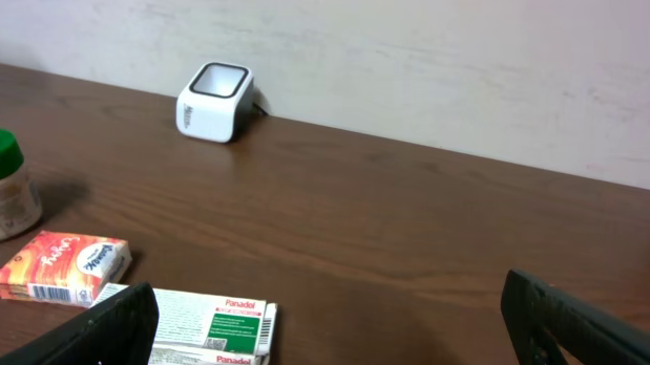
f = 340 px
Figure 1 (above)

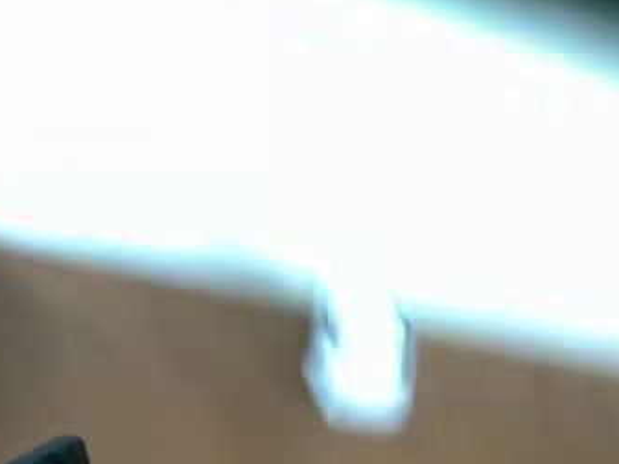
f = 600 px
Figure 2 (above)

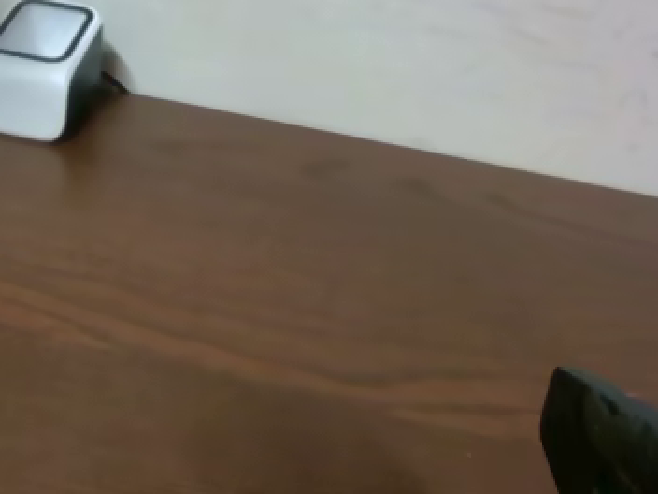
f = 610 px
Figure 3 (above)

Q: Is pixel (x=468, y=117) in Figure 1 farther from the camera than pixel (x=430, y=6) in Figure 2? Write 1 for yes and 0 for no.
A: 1
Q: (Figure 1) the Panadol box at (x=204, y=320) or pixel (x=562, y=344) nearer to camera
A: pixel (x=562, y=344)
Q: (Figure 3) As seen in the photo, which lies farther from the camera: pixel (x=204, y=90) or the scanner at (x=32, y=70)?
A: pixel (x=204, y=90)
